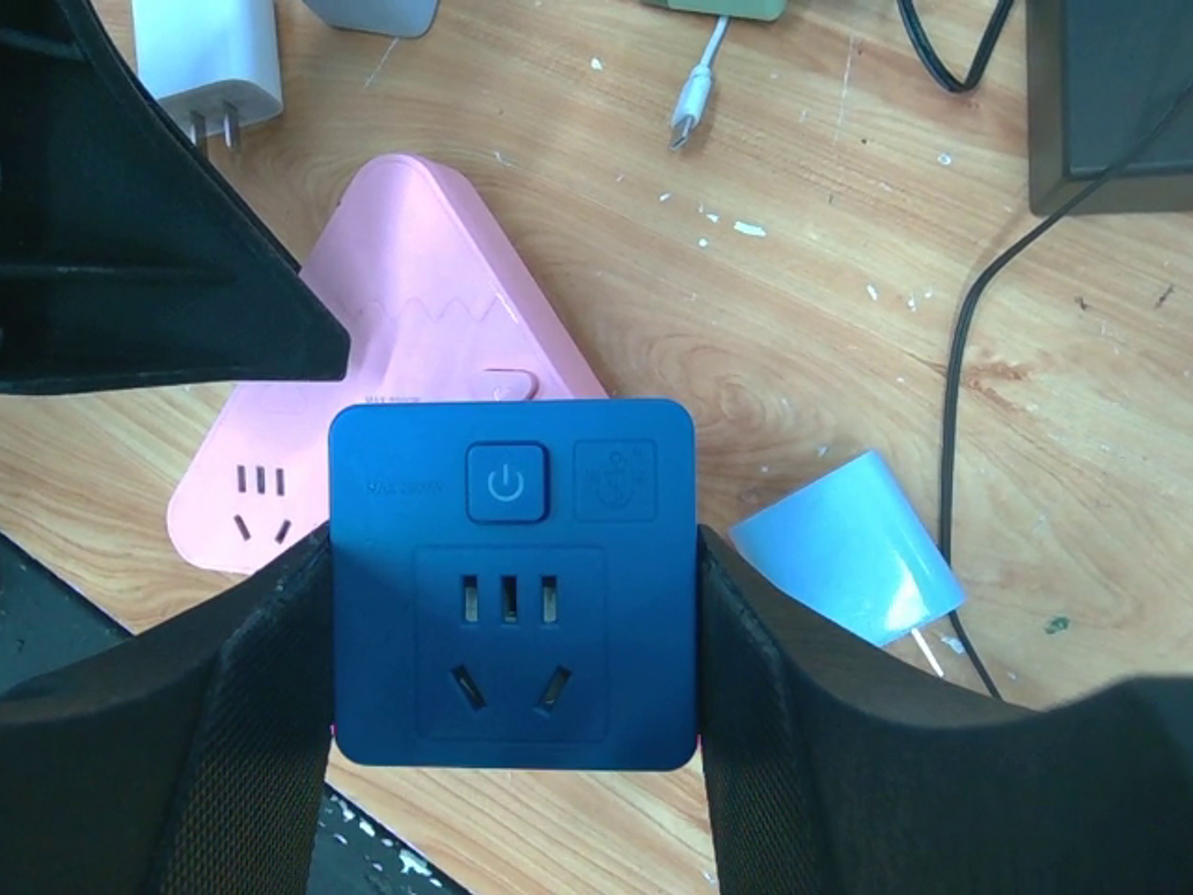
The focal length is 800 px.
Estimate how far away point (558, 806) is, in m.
0.234
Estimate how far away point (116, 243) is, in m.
0.159
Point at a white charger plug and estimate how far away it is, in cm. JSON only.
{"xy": [202, 38], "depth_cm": 24.7}
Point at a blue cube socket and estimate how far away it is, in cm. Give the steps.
Location: (513, 536)
Opposite edges: (512, 404), (514, 768)
Apparent size = sqrt((514 - 512)^2 + (768 - 404)^2) = 364 px
True size: about 5.8 cm
Depth = focal length * true size / apparent size = 800 * 5.8 / 364 = 12.7 cm
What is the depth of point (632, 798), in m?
0.229
